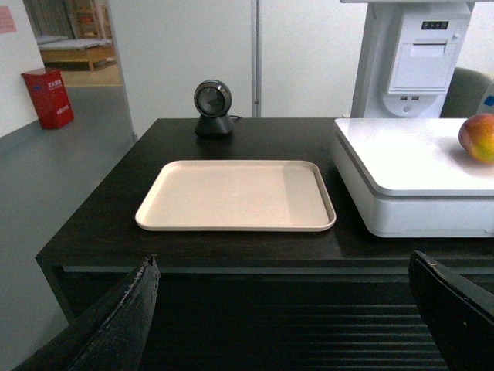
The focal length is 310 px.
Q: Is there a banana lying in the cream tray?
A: No, there isn't.
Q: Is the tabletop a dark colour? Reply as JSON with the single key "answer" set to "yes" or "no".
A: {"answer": "yes"}
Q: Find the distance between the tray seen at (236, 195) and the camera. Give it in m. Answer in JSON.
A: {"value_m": 0.534}
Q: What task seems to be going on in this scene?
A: A gripper seems to be set up for a pick-and-place task, perhaps moving the round fruit to the empty tray.
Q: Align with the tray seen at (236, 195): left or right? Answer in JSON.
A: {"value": "left"}
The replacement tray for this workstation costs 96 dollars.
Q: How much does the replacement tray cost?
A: The replacement tray costs 96 dollars.
